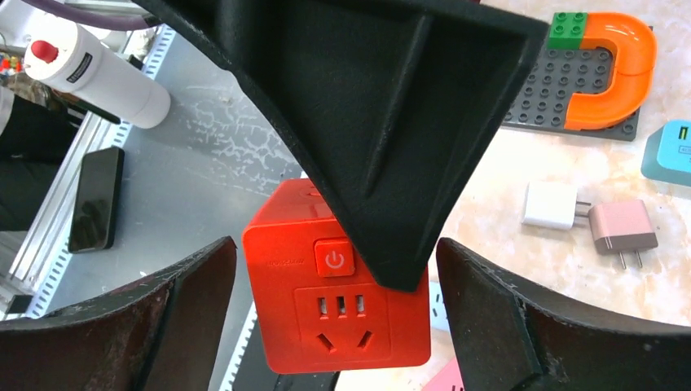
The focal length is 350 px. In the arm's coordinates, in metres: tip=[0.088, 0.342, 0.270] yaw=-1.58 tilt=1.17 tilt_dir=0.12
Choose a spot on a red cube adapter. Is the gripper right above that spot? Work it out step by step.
Red cube adapter: pixel (341, 323)
Spot straight below the gripper: (336, 246)
Offset right in the picture ≈ 0.009 m
Offset up in the picture ≈ -0.030 m
Picture right, in the arm's axes = (cos(yaw), sin(yaw)) = (cos(-1.58), sin(-1.58)) = (-0.009, -1.000)
Picture up, in the arm's axes = (-sin(yaw), cos(yaw)) = (1.000, -0.009)
Move = offset right × picture right + offset up × picture up = 0.009 × (-0.009, -1.000) + (-0.030) × (1.000, -0.009) = (-0.030, -0.009) m
New position = tip + move = (0.088, 0.342) + (-0.030, -0.009) = (0.058, 0.333) m
Distance to move = √((-0.030)² + (-0.009)²) = 0.031 m
Lined up (within 0.02 m)? 0.031 ≥ 0.02, so no
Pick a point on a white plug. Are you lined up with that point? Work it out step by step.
White plug: pixel (550, 195)
Spot straight below the gripper: (336, 246)
Offset right in the picture ≈ 0.145 m
Offset up in the picture ≈ 0.075 m
Picture right, in the arm's axes = (cos(yaw), sin(yaw)) = (cos(-1.58), sin(-1.58)) = (-0.009, -1.000)
Picture up, in the arm's axes = (-sin(yaw), cos(yaw)) = (1.000, -0.009)
Move = offset right × picture right + offset up × picture up = 0.145 × (-0.009, -1.000) + 0.075 × (1.000, -0.009) = (0.074, -0.146) m
New position = tip + move = (0.088, 0.342) + (0.074, -0.146) = (0.162, 0.196) m
Distance to move = √(0.074² + (-0.146)²) = 0.164 m
Lined up (within 0.02 m)? 0.164 ≥ 0.02, so no
